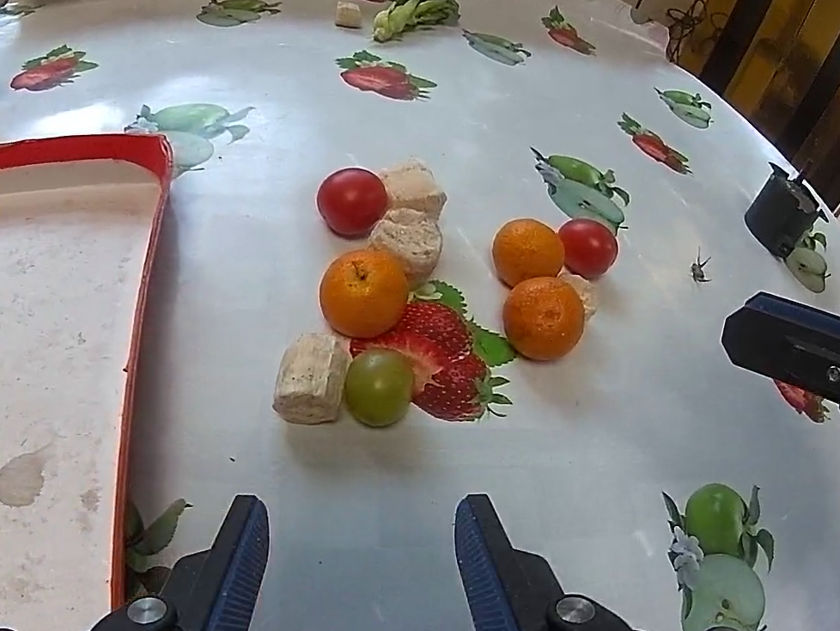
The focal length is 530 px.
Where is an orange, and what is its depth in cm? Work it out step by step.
Position in the image: (365, 287)
Endpoints: (319, 294), (408, 294)
Span in the image = 408 - 319 = 89 px
Actual span ~ 3.5 cm
Distance from the camera = focal length * actual span / span in the image = 530 * 3.5 / 89 = 20.8 cm
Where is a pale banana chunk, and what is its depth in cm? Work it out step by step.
Position in the image: (307, 395)
Endpoints: (301, 424), (320, 333)
Span in the image = sqrt((320 - 301)**2 + (424 - 333)**2) = 93 px
Actual span ~ 3.3 cm
Distance from the camera = focal length * actual span / span in the image = 530 * 3.3 / 93 = 18.8 cm
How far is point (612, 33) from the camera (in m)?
0.572
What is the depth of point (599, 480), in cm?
20.1
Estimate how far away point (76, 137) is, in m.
0.221
